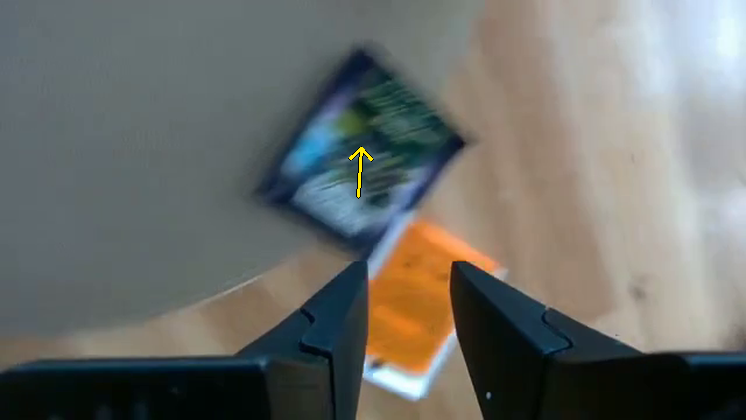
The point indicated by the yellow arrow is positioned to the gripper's left.
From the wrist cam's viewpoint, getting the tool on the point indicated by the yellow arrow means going up.
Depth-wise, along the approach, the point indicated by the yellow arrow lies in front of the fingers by 64 mm.
